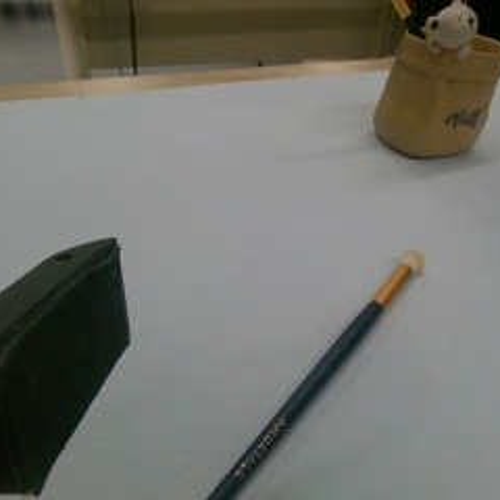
Prompt: Jaw opening for the cup in metres? Digits only.
Response: 0.076

Prompt: How far does the cup lie from the point of view of this shot in metres? Digits only.
Response: 0.311

